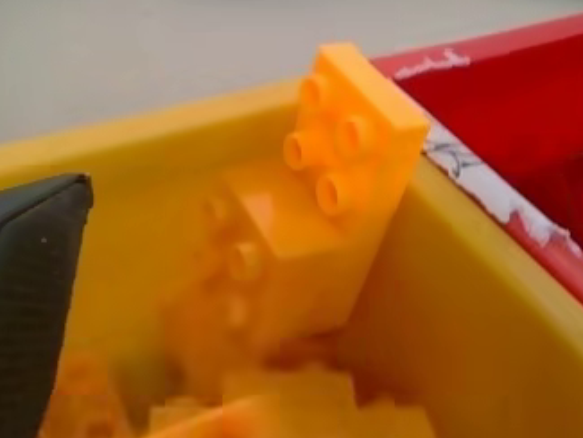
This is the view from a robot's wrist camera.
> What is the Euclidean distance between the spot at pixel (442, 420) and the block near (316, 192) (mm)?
Roughly 62 mm
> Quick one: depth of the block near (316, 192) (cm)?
Roughly 16.9 cm
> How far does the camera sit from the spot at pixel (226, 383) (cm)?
Roughly 17.4 cm
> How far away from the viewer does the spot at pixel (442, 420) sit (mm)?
Roughly 174 mm
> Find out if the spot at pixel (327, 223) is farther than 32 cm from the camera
No
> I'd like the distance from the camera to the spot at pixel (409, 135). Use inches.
Roughly 5.9 in
